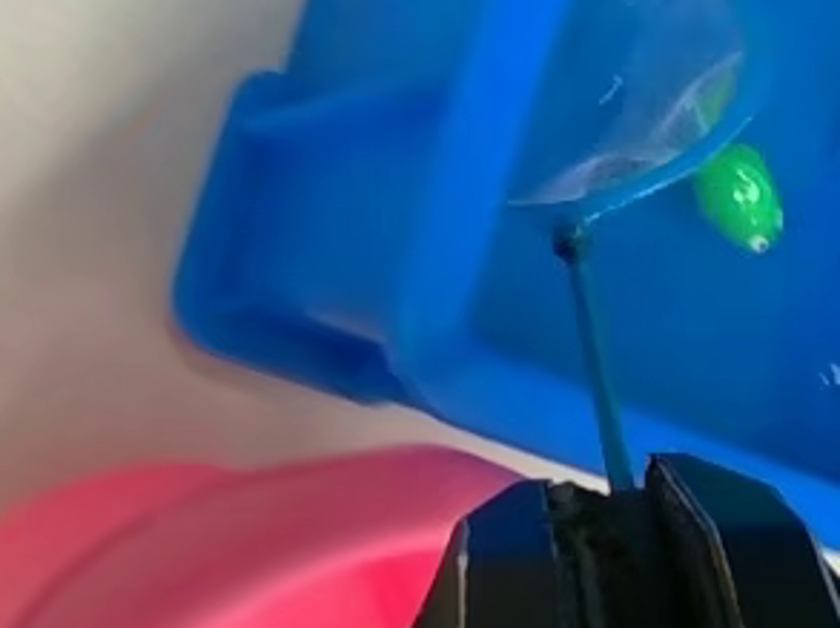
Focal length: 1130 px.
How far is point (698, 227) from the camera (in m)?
0.24
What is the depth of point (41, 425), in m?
0.18
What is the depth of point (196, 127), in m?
0.19
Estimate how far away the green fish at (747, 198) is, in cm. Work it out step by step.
True span: about 1.6 cm
Endpoints: (705, 219), (774, 185)
Span in the image = sqrt((774 - 705)^2 + (219 - 185)^2) = 77 px
Distance = focal length * true span / span in the image = 1130 * 1.6 / 77 = 23.5 cm
